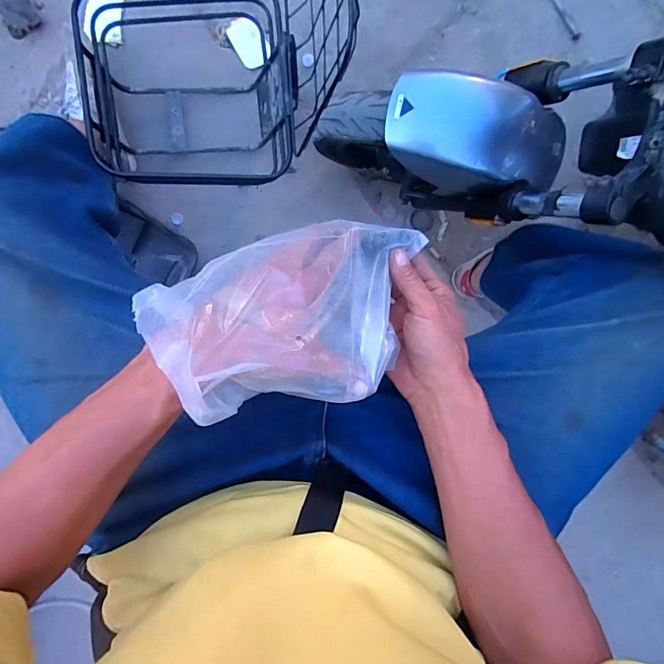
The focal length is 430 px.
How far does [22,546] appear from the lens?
267 millimetres

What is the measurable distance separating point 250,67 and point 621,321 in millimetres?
767

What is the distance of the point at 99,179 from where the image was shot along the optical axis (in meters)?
0.662

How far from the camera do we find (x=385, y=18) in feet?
2.697

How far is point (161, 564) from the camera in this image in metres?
0.348

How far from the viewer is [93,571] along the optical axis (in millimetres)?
374

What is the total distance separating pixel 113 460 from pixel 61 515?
0.152ft

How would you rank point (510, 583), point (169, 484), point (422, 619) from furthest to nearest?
point (169, 484)
point (510, 583)
point (422, 619)

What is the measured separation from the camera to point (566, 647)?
31.9 cm

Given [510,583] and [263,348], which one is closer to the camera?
[263,348]

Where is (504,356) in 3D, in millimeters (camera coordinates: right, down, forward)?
(172, 24, 442)

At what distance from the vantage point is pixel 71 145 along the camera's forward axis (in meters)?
0.636

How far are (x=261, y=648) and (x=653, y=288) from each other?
0.456 metres

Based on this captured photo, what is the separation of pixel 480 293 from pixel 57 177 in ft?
2.376

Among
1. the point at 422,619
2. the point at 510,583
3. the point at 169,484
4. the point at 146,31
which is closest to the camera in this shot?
the point at 422,619

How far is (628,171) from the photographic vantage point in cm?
45.6

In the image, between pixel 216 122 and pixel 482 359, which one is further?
pixel 216 122

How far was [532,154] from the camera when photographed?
1.948 feet

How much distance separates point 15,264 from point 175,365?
0.269m

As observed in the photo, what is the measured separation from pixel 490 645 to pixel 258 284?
1.064ft

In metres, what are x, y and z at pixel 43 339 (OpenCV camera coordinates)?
(-0.271, 0.007, 0.397)

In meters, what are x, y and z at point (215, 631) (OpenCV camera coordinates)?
(-0.062, 0.159, 0.228)

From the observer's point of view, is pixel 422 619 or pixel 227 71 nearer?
pixel 422 619
